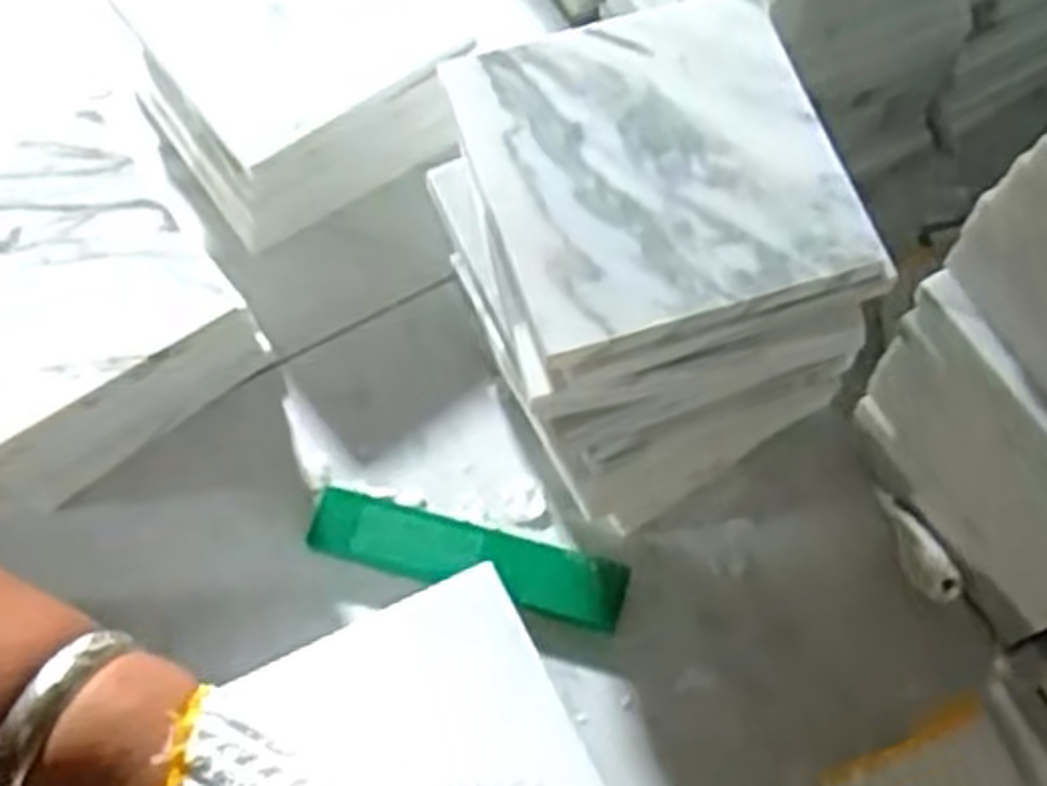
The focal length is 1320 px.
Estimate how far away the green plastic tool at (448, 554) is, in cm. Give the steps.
Edge pixels: (312, 515), (624, 601)
Actual size across the line of sight ≈ 11.6 cm
Size in pixels = √((624 - 312)² + (601 - 515)²) = 324 px
Depth = focal length · actual size / size in pixels = 1320 · 11.6 / 324 = 47.3 cm
